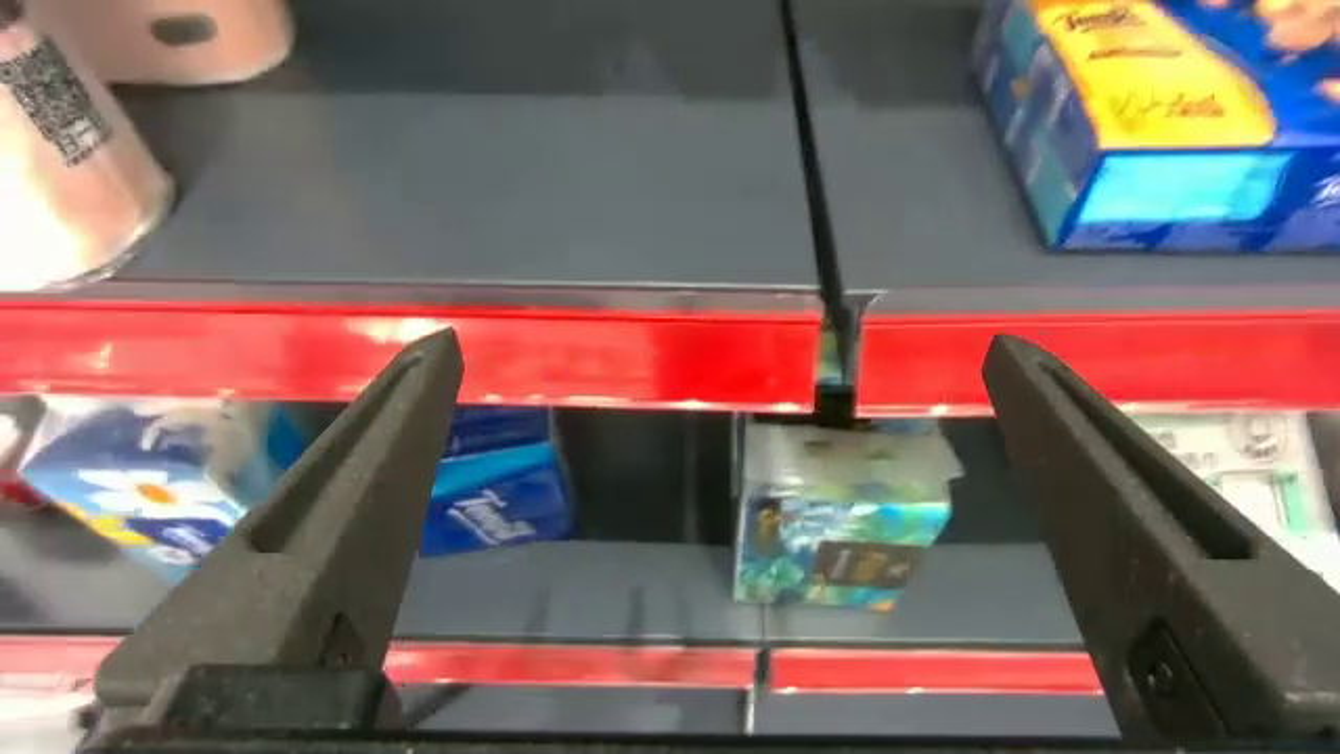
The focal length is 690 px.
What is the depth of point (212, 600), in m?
0.071
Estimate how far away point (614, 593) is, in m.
0.613
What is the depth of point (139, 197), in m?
0.268
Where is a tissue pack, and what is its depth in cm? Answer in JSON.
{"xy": [844, 491], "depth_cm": 44.2}
